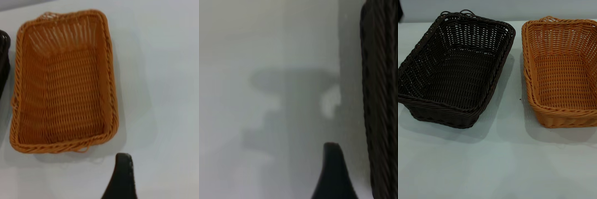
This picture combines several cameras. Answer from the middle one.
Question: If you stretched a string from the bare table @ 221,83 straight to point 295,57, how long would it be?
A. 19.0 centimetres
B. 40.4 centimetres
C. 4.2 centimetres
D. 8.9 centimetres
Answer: D

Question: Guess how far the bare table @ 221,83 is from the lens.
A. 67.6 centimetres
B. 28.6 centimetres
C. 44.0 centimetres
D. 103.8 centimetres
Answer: B

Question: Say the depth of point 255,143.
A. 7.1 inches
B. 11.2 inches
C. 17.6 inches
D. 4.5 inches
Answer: B

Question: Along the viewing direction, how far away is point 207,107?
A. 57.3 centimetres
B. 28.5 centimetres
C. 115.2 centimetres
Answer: B

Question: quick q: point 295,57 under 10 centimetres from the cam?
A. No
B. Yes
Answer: A

